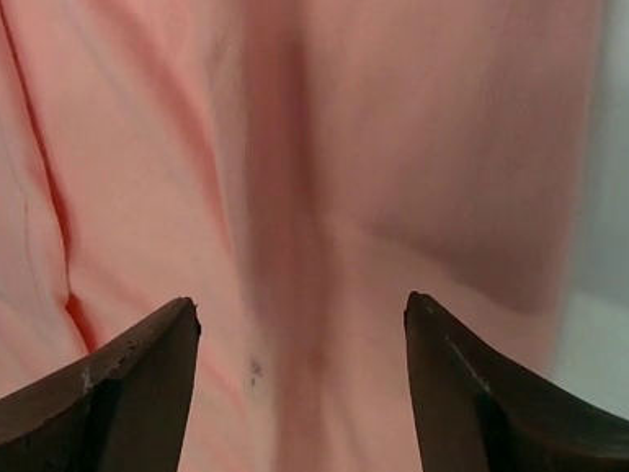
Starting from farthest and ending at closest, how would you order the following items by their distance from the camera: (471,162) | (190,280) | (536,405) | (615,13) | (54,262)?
(54,262), (190,280), (471,162), (615,13), (536,405)

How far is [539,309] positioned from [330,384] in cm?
7.3

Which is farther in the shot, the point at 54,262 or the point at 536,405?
the point at 54,262

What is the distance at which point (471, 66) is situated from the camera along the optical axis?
0.459 ft

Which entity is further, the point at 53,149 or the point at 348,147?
the point at 53,149

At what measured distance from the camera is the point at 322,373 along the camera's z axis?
0.204m

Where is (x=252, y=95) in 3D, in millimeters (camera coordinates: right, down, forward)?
(-16, -35, 162)

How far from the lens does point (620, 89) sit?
13.1cm

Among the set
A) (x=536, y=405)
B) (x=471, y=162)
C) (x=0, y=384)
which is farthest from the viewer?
(x=0, y=384)

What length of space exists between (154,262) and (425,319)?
0.119 m

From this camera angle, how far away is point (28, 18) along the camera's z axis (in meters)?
0.201

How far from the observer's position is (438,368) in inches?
4.61

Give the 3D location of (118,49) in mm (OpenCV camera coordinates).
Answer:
(-57, -54, 186)

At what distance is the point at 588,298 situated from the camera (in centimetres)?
15.5

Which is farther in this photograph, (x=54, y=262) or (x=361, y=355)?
(x=54, y=262)

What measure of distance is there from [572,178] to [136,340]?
3.88 inches

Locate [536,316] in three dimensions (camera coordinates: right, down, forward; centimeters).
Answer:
(5.6, 2.0, 16.3)

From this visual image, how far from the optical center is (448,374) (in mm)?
108

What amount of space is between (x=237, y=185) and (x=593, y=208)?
0.088m

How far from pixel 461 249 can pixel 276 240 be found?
51 millimetres

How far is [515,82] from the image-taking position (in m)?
0.137

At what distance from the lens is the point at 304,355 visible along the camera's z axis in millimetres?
201
